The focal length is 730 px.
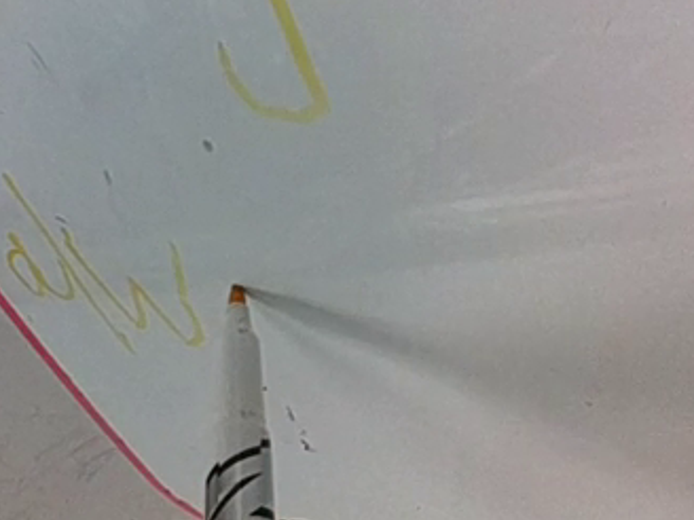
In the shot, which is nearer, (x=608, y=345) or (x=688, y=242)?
(x=688, y=242)

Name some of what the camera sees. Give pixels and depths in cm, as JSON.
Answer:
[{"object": "white marker", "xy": [242, 487], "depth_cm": 9.9}]

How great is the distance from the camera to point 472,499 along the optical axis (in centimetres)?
16.6

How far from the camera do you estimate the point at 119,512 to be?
0.325 m

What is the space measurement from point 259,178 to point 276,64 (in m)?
0.024

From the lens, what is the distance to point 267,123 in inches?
4.12

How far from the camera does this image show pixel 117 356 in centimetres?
19.9

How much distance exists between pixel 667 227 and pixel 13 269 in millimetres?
169

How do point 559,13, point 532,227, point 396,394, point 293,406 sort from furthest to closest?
point 293,406, point 396,394, point 532,227, point 559,13

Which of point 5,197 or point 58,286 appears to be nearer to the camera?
point 5,197

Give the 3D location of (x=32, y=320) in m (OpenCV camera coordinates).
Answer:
(-0.097, 0.020, 0.211)

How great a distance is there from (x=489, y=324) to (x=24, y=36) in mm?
93

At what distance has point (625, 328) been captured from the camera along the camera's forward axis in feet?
0.343

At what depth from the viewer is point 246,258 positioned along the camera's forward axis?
13.3cm

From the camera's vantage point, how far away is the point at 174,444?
22.8 cm

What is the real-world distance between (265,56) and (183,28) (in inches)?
0.54

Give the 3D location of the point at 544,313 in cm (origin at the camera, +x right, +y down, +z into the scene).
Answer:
(3.0, 0.9, 11.0)

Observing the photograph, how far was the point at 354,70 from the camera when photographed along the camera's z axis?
0.091m
